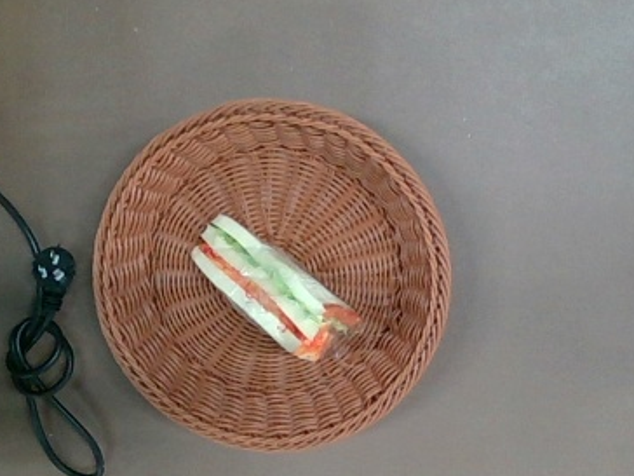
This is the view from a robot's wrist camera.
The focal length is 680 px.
As far as I can tell, pixel (58, 363) is 62.2 centimetres from the camera.
Measured point to point, pixel (547, 136) and pixel (100, 300) are 40.0 centimetres apart.
The straight-line distance between pixel (509, 401) and pixel (11, 96) is 51.9 centimetres.
